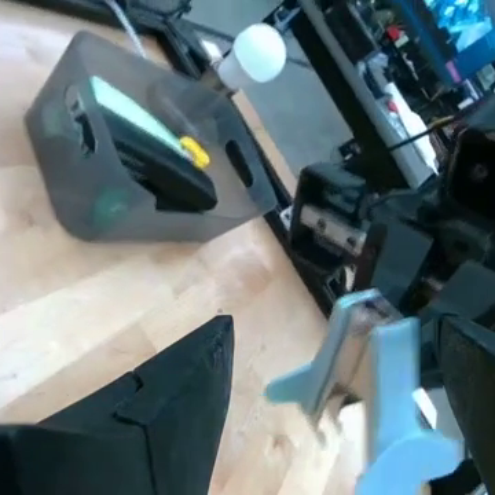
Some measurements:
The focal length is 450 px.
Question: Please give the three-axis offset from the jaws to the remover seen at (378,371).
Answer: right by 0.4 in; down by 0.4 in; back by 0.1 in

Question: Estimate the sideways and vertical offset of the stapler seen at (145,138) from the gripper's line of sight.
Answer: left by 5.1 in; up by 0.8 in

Question: How far ahead of the fingertips, along the gripper's axis, is the stapler seen at (145,138)?
Answer: around 10.7 in

